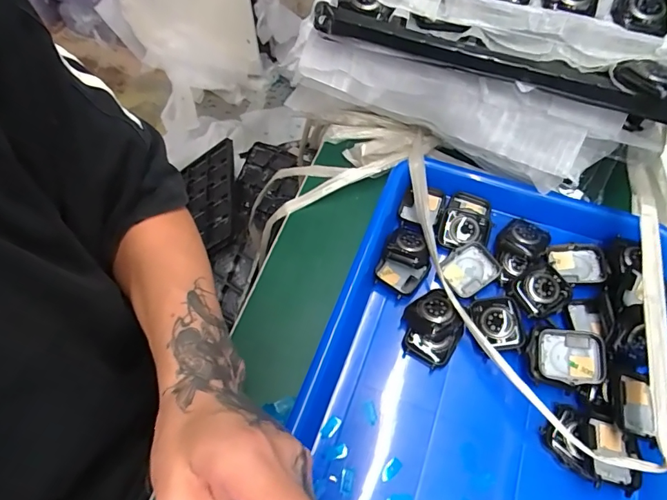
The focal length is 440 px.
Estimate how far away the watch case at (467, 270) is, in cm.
36.3
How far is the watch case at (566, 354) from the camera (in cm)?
31.2
